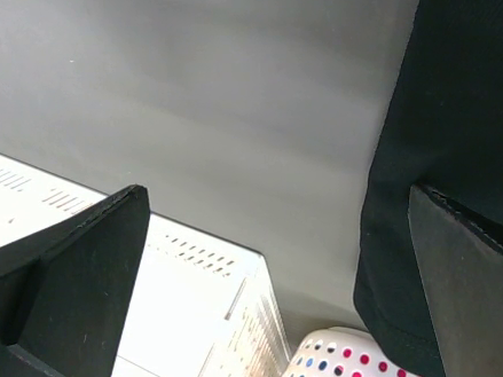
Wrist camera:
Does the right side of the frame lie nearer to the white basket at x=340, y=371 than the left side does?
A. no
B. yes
B

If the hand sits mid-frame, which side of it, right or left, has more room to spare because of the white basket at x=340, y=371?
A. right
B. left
B

